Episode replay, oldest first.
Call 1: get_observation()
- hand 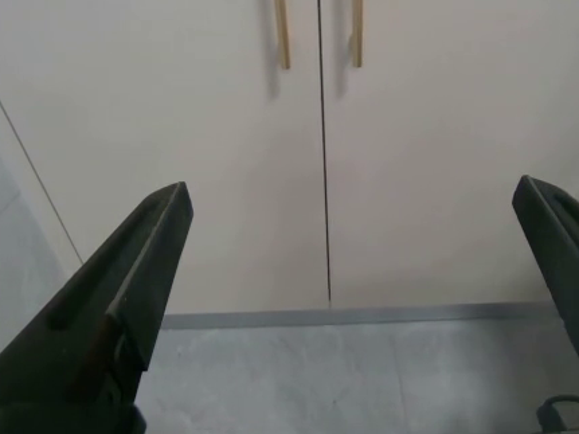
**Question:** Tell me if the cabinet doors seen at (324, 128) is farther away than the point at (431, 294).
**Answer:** no

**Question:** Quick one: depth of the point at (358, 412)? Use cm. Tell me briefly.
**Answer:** Close to 75.6 centimetres.

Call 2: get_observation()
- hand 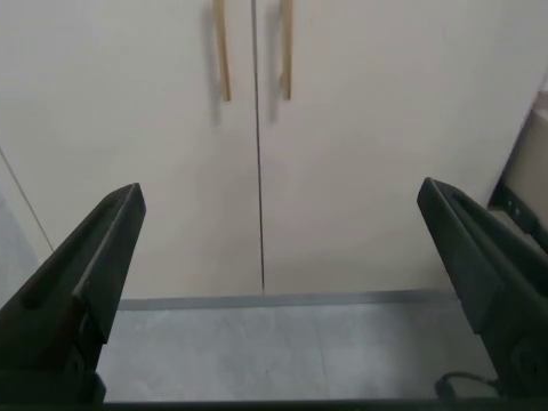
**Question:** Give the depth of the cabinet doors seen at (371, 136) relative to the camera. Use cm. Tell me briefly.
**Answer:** Estimated at 58.3 centimetres.

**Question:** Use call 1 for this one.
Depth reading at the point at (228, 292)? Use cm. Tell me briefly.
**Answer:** Estimated at 78.2 centimetres.

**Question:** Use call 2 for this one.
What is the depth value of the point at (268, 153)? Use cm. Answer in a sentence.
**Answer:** The depth is 59.2 centimetres.

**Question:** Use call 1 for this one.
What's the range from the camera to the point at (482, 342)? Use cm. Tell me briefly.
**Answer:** Maybe 83.0 centimetres.

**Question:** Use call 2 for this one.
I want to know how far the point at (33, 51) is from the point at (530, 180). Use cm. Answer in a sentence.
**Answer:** I'd say 74.9 centimetres.

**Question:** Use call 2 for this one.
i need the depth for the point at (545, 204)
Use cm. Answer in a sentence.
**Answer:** The point at (545, 204) sits about 56.7 centimetres away.

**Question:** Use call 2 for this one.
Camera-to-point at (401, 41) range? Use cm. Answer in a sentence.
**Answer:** It's roughly 49.6 centimetres from the lens.

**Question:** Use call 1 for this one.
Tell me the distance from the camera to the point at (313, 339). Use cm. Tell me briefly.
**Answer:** 86.6 centimetres.

